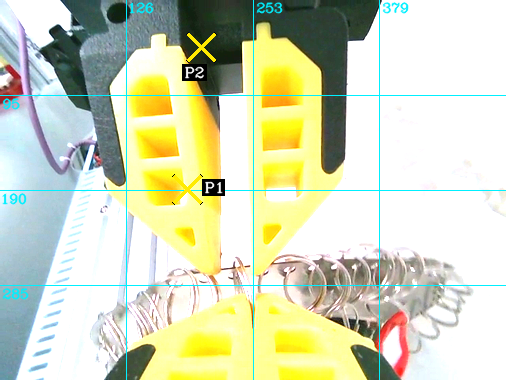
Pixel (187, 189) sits 0.084 m from the camera.
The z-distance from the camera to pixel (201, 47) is 0.100 m.
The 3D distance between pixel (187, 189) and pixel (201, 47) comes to 0.049 m.
